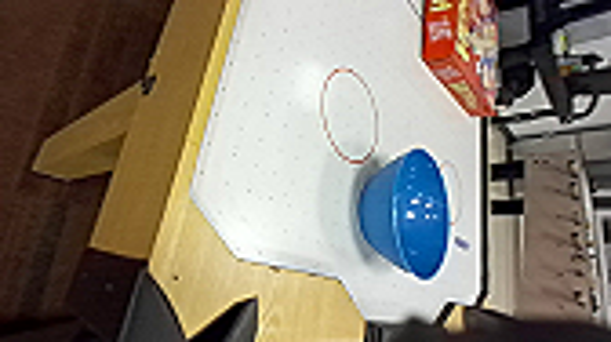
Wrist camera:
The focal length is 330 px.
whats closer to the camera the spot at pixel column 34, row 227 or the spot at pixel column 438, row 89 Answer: the spot at pixel column 438, row 89
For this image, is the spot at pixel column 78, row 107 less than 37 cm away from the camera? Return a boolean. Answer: false
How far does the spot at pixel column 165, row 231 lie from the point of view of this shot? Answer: 22.6 cm
